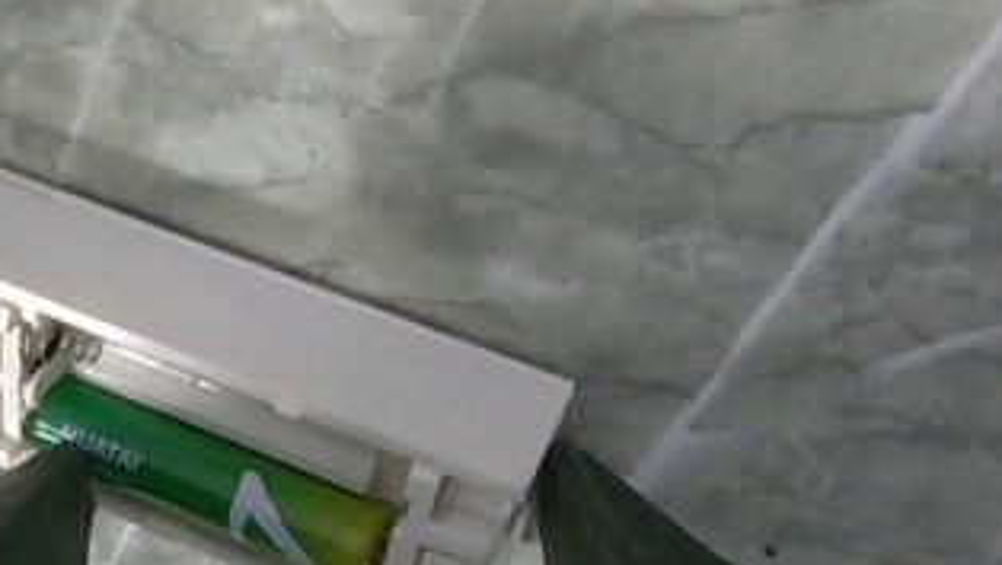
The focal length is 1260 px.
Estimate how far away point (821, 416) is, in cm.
13.3
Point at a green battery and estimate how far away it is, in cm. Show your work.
Pixel: (237, 489)
Edge pixels: (35, 414), (379, 551)
Apparent size = sqrt((379 - 35)**2 + (551 - 414)**2) = 370 px
Real size ~ 4.3 cm
Depth = focal length * real size / apparent size = 1260 * 4.3 / 370 = 14.6 cm
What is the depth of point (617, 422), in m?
0.14
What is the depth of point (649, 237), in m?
0.13
